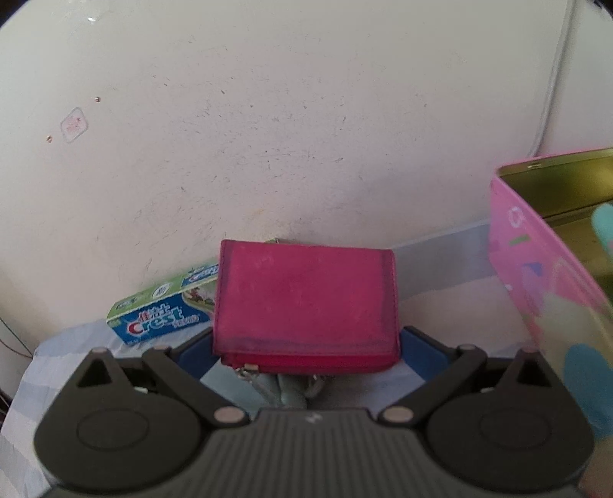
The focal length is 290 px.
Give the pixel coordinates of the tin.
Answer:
[536, 249]

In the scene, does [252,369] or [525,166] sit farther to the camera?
[525,166]

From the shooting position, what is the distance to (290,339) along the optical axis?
0.373ft

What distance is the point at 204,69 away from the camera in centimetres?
15.4

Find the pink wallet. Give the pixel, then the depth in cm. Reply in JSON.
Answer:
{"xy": [306, 302], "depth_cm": 12.0}

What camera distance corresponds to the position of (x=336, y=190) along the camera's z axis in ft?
0.710

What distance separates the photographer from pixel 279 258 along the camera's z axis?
0.419ft

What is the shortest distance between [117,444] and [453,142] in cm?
25.0

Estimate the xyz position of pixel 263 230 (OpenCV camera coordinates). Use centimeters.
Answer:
(-4.2, -3.0, 23.7)

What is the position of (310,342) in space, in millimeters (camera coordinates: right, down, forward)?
(-1, 31, 114)

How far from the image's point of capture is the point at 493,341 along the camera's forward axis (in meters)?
0.138

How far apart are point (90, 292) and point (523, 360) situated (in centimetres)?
41.4

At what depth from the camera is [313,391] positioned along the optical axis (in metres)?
0.138

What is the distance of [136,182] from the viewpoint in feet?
0.668

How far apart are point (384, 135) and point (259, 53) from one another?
107 millimetres

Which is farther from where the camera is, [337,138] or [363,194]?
[363,194]

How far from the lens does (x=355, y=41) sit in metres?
0.146

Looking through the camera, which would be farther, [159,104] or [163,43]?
[159,104]

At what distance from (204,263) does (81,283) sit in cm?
19.4
